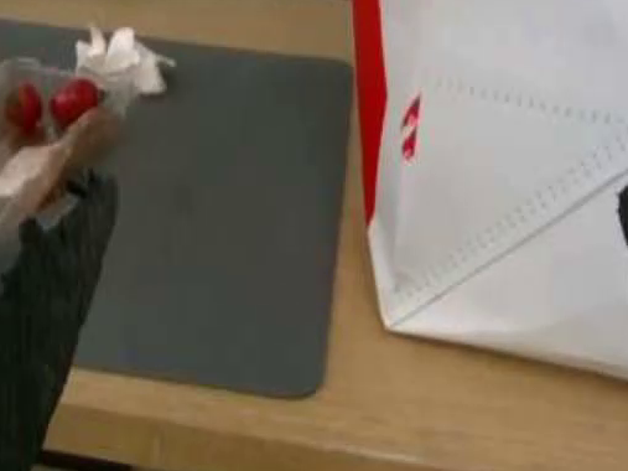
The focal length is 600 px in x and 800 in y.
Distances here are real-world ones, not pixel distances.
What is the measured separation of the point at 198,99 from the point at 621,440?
0.36 meters

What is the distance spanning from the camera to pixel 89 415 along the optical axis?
10.50 inches

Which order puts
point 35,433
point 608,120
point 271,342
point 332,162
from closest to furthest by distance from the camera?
point 35,433, point 608,120, point 271,342, point 332,162

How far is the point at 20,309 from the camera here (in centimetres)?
9.3

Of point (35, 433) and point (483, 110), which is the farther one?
point (483, 110)

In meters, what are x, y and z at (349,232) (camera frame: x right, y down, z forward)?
(0.022, -0.002, 0.374)

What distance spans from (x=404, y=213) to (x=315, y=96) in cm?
27.3

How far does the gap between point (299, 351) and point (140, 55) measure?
29.4 centimetres

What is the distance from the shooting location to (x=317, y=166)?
0.44 meters

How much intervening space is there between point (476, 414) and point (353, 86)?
33.9 centimetres

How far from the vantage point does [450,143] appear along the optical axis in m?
0.27

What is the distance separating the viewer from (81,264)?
4.45 inches

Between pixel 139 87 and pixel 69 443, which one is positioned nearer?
pixel 69 443

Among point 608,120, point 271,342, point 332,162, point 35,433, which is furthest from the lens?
point 332,162

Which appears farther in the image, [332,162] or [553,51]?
[332,162]

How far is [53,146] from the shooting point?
37.9 cm

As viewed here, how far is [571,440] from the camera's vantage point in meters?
0.27

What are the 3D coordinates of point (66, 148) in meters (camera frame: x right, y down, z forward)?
(-0.157, -0.042, 0.382)

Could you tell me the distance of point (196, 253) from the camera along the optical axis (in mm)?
346

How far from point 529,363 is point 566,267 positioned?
49 mm

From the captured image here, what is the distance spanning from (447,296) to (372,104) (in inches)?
3.21

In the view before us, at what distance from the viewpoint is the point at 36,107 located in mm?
427

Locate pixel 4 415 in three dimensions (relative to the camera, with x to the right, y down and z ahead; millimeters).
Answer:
(-45, 20, 89)
